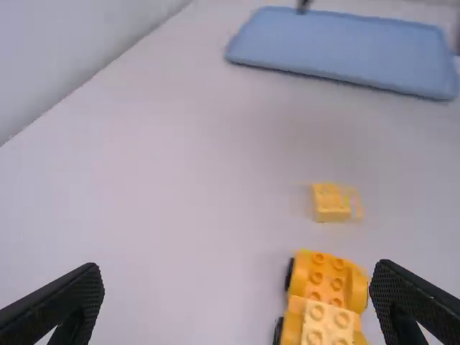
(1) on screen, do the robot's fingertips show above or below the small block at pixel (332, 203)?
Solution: The robot's fingertips appear below the small block at pixel (332, 203) in the picture.
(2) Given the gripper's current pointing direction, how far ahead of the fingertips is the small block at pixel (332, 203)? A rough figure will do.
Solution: Roughly 16 cm.
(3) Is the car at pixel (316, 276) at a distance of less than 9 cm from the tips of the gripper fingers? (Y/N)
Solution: N
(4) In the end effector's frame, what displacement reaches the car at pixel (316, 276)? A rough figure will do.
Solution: Go 6 cm right, 9 cm down and 9 cm forward.
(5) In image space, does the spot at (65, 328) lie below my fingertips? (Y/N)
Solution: Y.
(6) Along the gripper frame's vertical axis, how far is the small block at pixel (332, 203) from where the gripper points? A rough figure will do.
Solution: It's 7 cm down.
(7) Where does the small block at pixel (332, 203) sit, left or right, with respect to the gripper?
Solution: From what I can see, right.
